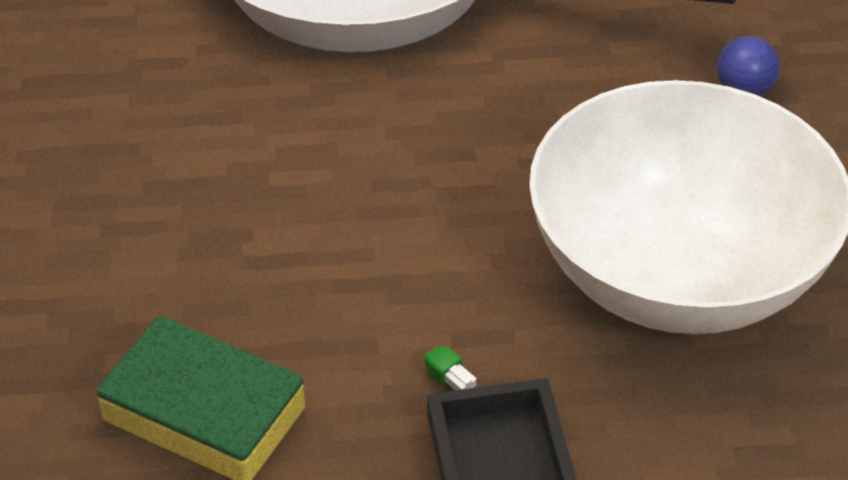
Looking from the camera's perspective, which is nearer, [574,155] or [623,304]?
[623,304]

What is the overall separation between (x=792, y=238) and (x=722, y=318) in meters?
0.120

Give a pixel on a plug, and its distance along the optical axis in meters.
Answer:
(448, 369), 1.018 meters

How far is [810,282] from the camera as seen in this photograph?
3.256ft

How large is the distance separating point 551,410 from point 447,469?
0.073 metres

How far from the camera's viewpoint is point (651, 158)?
1.119 metres

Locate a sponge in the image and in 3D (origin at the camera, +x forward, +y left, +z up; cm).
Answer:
(202,398), at (98.3, 12.6, -9.0)

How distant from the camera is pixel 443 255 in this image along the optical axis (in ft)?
3.606

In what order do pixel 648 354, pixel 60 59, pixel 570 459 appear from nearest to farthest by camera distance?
pixel 570 459
pixel 648 354
pixel 60 59

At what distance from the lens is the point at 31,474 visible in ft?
3.223

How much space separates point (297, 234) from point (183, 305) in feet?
0.299

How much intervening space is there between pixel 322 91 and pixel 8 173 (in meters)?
0.222

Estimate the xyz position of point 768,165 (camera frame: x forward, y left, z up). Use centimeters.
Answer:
(109.9, -22.0, 4.8)

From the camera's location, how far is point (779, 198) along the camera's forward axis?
1.093 m

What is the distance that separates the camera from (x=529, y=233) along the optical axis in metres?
1.112

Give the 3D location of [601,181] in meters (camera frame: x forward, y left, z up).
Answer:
(1.109, -0.114, 0.038)

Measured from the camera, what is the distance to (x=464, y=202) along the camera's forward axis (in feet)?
3.714

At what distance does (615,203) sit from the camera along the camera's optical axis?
1.112 meters
